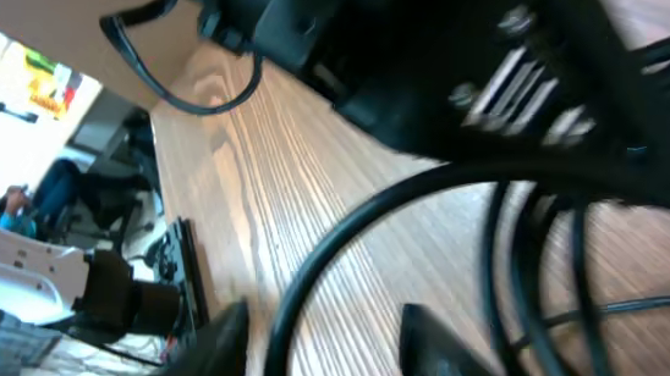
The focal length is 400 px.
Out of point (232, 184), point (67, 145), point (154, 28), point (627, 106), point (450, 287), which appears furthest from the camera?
point (67, 145)

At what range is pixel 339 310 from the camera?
0.366 m

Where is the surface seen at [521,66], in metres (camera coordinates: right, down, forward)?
(0.046, -0.030, 0.098)

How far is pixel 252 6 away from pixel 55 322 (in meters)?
0.406

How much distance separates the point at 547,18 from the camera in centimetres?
9.4

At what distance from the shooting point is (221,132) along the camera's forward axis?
0.628 m

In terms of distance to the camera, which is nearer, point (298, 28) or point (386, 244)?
point (298, 28)

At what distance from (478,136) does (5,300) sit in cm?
42.0

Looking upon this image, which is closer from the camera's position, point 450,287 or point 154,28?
point 450,287

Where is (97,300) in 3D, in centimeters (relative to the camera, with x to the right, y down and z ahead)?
(-24.2, 11.5, 40.1)

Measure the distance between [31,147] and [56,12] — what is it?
1.928 m

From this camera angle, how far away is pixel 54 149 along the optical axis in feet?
6.944

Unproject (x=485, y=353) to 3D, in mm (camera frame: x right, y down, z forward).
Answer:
(103, 113, 274)

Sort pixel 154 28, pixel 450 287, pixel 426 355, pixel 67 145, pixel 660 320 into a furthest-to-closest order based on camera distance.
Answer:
pixel 67 145 → pixel 154 28 → pixel 450 287 → pixel 660 320 → pixel 426 355

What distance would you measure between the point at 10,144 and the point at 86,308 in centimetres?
237.4

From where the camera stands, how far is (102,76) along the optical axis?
2.633ft

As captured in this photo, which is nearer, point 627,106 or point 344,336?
point 627,106

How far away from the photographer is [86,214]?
8.046ft

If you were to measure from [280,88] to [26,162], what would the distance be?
7.688 feet

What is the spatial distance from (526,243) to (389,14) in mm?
90

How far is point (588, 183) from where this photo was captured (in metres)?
0.097

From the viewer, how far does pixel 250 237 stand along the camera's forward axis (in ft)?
1.607

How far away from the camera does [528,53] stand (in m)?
0.097
